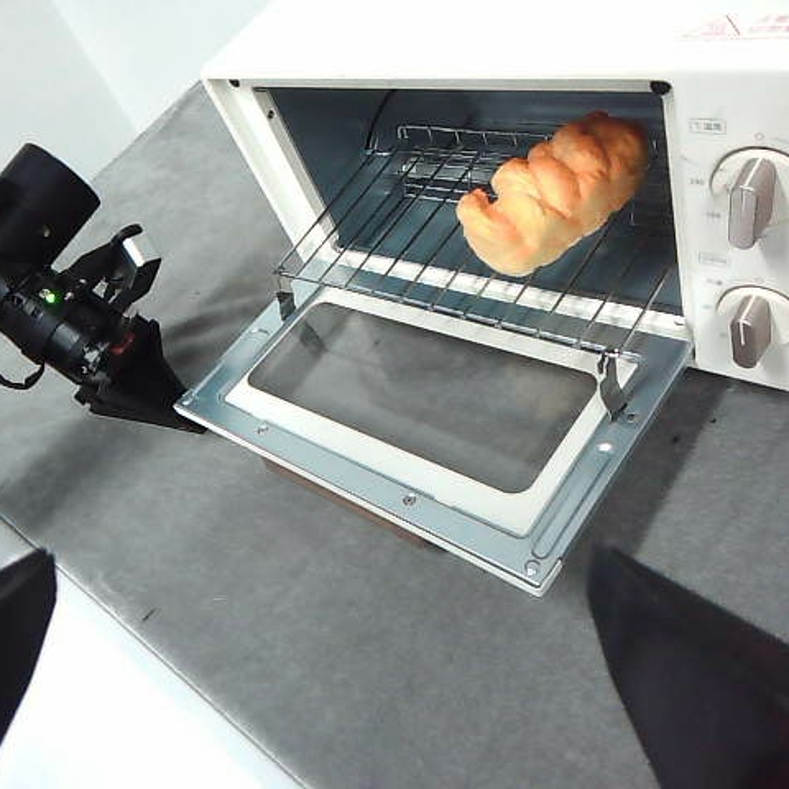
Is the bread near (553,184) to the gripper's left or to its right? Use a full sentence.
The bread near (553,184) lies to the gripper's right.
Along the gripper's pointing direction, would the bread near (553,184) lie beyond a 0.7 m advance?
no
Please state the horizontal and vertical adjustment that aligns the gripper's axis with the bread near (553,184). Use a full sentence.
Shift 0.123 m right and 0.032 m up.
